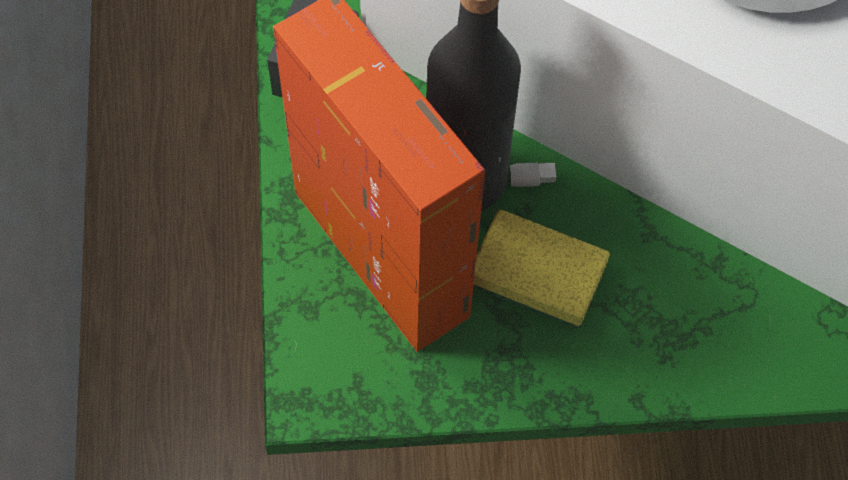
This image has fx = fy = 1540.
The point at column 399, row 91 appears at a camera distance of 1.13 meters.
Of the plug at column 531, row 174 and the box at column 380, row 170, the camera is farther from the plug.
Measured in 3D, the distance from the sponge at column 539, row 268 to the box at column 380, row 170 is 0.27 meters.
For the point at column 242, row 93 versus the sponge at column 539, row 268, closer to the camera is the sponge at column 539, row 268.
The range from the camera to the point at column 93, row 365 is 2.12 meters.
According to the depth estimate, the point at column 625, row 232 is 1.38 meters from the camera.
